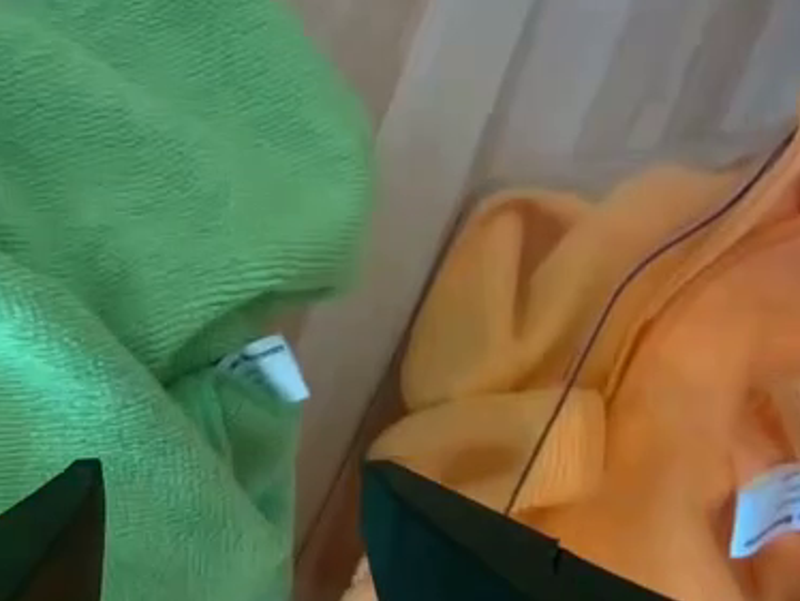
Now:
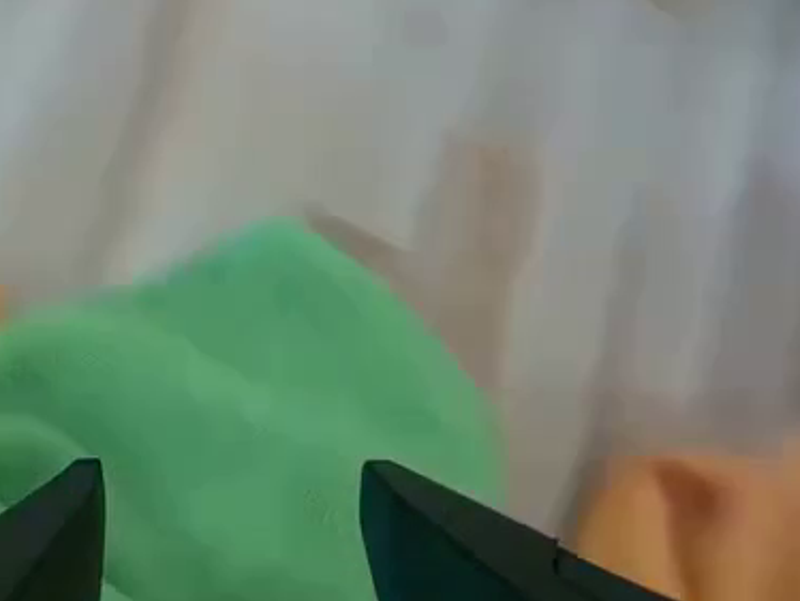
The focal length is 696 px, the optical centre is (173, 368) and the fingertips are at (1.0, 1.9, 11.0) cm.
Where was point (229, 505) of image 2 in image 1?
[119, 208]
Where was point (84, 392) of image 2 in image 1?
out of view
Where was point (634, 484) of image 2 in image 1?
[497, 217]
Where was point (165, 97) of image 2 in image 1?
out of view
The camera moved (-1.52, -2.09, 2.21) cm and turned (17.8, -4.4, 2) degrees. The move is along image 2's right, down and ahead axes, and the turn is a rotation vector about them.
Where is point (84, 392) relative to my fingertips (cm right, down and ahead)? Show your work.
Match in image 1: out of view, so can't triangulate
Estimated depth ≈ 17.6 cm
Right of the camera = (x − centre x) × depth / focal length = (84 − 173) × 17.6 / 696 = -2.3 cm
Down from the camera = (y − centre y) × depth / focal length = (392 − 368) × 17.6 / 696 = 0.6 cm
From the fingertips = (right, down, depth) − fingertips = (-2.3, 0.6, 17.6) − (1.0, 1.9, 11.0) = (-3.3, -1.3, 6.6) cm
Would closing now pinch that exact spot? no
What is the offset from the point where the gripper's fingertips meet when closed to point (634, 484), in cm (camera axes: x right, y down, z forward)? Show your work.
Match in image 1: (497, 217)
Lens distortion: small
Corrected for the turn = (497, 217) rotated by (-17.8, 4.4, -2) degrees = (555, 422)
Shift in x = 555 − 634 = -79 px
Pixels from centre = 555 − 173 = 382 px
Depth = (focal length × move right − pixels from centre × move ahead) / shift = (696 × (-1.52) − 382 × 2.21) / (-79) = (-1057.92 − 844.22) / (-79) = -1902.14 / (-79) = 24.1 cm
Right of the camera ≈ 16.2 cm
Down from the camera ≈ 4.1 cm
From the fingertips = (right, down, depth) − fingertips = (16.2, 4.1, 24.1) − (1.0, 1.9, 11.0) = (15.2, 2.2, 13.1) cm
Would closing now pinch that exact spot? no
